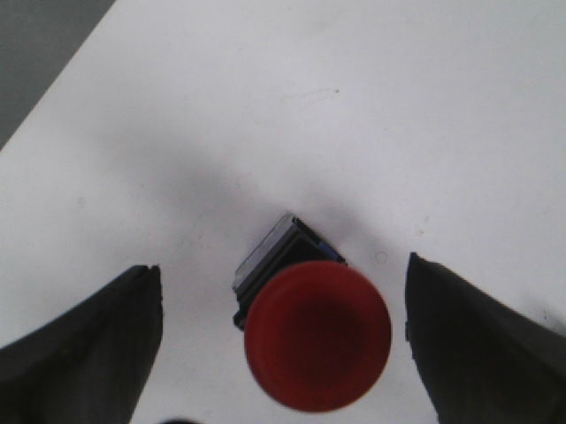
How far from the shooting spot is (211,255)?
0.594ft

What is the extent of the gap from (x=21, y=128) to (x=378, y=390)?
0.606 feet

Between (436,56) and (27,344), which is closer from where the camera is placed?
(27,344)

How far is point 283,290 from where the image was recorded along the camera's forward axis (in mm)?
114

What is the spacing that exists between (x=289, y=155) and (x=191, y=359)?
95 millimetres

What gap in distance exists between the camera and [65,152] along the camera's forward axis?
17.1 cm

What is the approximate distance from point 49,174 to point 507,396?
0.548 ft

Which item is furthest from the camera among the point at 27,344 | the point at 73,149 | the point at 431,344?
the point at 73,149

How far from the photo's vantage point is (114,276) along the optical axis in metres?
0.177

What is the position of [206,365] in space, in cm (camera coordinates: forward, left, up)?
(18.4, 3.3, -7.3)

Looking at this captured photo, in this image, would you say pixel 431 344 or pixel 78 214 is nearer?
pixel 431 344

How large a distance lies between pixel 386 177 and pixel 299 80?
56 mm

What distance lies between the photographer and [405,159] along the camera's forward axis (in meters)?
0.188

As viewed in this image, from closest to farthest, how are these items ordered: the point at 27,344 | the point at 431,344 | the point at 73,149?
the point at 27,344 < the point at 431,344 < the point at 73,149

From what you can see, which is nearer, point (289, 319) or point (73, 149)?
point (289, 319)

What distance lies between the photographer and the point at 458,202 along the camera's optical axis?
192 mm

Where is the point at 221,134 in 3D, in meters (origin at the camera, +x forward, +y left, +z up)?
(0.178, 0.026, 0.024)

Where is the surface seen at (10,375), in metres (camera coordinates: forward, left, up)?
(0.063, 0.040, -0.027)

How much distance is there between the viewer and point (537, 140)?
0.637ft

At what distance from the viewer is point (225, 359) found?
0.185 meters

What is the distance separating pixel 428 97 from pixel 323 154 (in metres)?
0.052

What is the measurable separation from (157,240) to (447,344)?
121 millimetres

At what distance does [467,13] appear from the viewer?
0.187 meters
